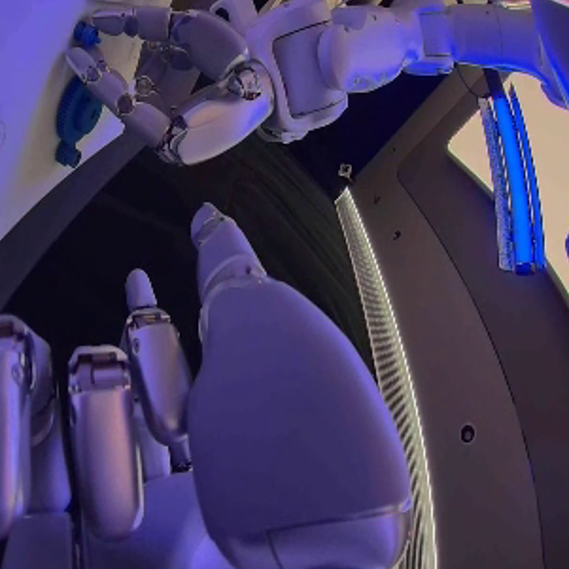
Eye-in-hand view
The spot at pixel x=375, y=273 has a depth from the camera of 2.45 meters.
Ranking the spot at pixel x=394, y=189 and the spot at pixel x=396, y=299 by depth, the farther comes out as the spot at pixel x=394, y=189.
Out of the spot at pixel x=416, y=189 and the spot at pixel x=78, y=87, closest to the camera is the spot at pixel x=78, y=87.
